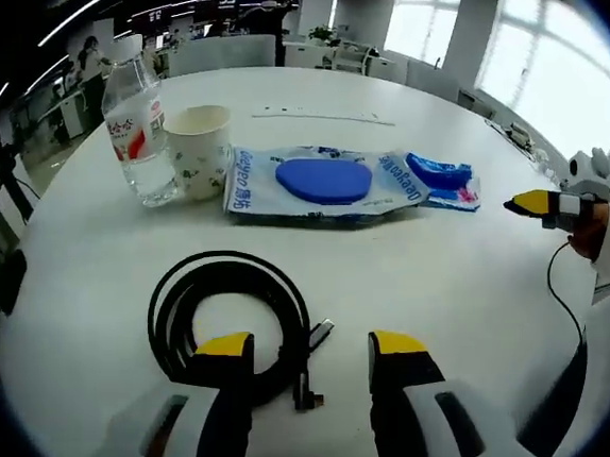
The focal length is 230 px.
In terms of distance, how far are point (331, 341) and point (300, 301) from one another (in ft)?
0.117

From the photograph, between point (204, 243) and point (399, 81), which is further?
point (399, 81)

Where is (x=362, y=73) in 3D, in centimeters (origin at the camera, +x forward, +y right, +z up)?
(255.3, 79.5, 219.4)

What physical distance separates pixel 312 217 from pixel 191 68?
101.4 centimetres

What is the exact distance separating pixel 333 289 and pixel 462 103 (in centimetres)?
231.4

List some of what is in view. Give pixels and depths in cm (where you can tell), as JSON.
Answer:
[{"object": "water bottle", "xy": [139, 132]}, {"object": "paper cup", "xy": [200, 149], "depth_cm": 16.3}, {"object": "blue tissue pack", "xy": [440, 180], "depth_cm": 26.5}, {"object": "coiled black cable", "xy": [234, 324]}]

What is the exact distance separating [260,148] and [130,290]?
231 mm

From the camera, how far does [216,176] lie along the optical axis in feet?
0.644

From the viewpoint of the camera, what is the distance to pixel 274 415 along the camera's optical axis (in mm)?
102

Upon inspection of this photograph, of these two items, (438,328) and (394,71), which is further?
(394,71)

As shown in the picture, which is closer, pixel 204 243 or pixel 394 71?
pixel 204 243

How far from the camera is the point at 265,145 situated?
292 millimetres

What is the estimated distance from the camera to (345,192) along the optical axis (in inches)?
8.67

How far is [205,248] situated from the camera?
0.177m

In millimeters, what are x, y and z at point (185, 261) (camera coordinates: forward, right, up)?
(162, -97, -26)

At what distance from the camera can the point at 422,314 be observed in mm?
157

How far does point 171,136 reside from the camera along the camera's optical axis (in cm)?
15.0

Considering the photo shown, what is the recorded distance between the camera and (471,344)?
137 mm
